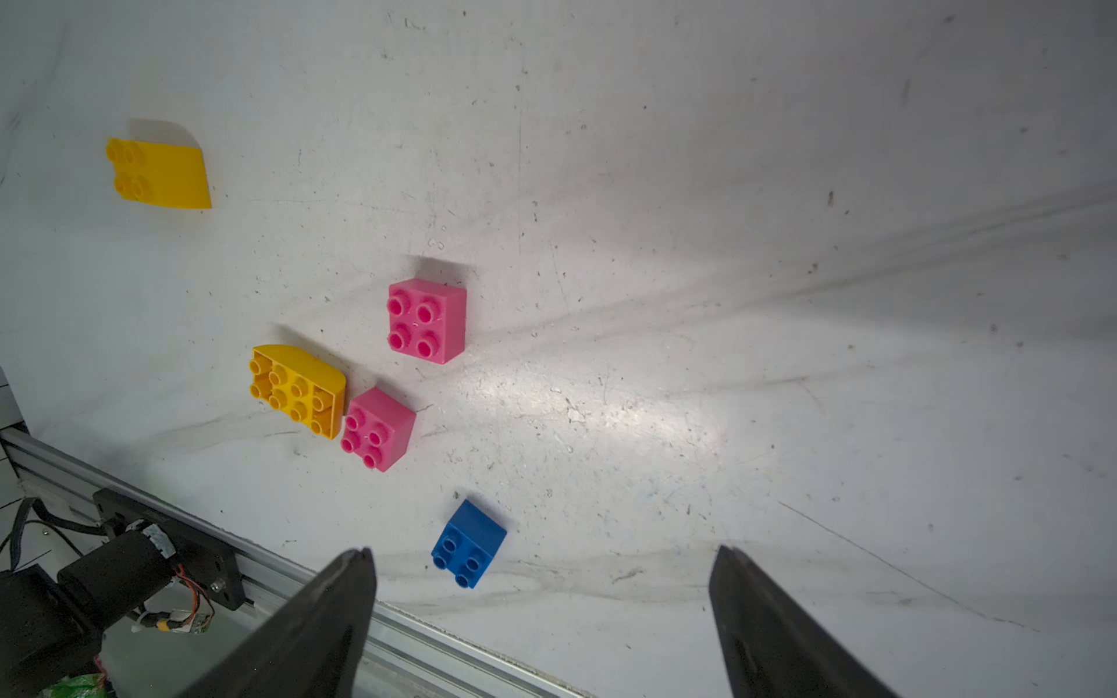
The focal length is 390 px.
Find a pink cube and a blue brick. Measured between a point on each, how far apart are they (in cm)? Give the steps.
Pink cube: pixel (424, 306), depth ~ 17.9 cm
Blue brick: pixel (471, 539), depth ~ 21.8 cm
Difference across the image ~ 11.7 cm
Depth difference = 21.8 - 17.9 = 3.9 cm
Straight-line distance = sqrt(difference across the image**2 + depth difference**2) = sqrt(11.7**2 + 3.9**2) = 12.3 cm
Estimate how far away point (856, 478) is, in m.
0.16
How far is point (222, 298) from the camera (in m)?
0.26
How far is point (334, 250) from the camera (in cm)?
21.5
